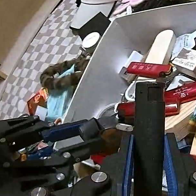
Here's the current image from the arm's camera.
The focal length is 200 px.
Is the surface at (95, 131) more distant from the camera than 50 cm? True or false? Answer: false
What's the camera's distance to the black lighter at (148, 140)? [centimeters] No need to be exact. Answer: 11 cm
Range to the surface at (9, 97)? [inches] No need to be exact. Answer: 28 in
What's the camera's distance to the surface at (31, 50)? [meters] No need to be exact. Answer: 0.79 m
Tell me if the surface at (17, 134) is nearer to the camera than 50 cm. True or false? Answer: true
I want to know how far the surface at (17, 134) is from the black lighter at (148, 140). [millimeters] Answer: 160 mm
